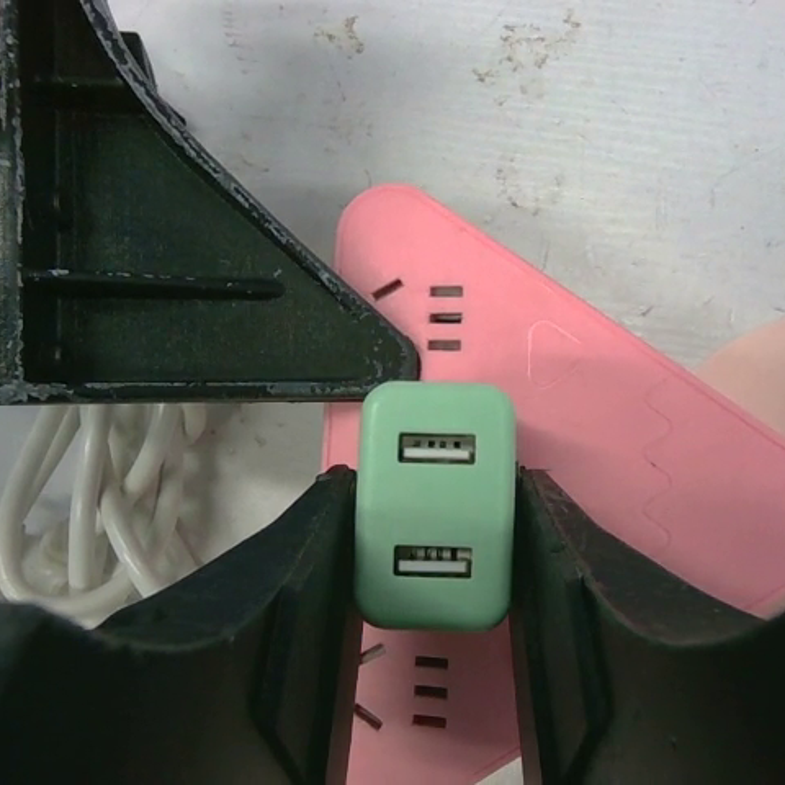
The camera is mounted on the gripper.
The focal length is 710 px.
Would a small pan to the left move the pink socket strip closer to the edge of the picture?
Answer: yes
If the pink socket strip should be pushed toward the green plug, do the fingers go on its right or left side in the camera image?
Answer: right
